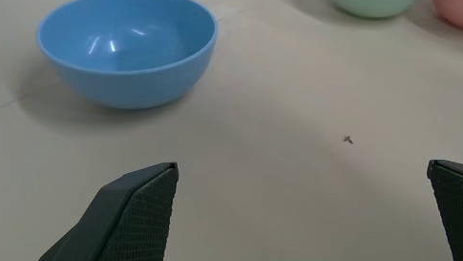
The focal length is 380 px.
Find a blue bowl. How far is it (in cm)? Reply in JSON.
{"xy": [132, 49], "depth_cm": 34.8}
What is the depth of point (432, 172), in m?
0.099
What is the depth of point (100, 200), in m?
0.074
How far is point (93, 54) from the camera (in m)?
0.326
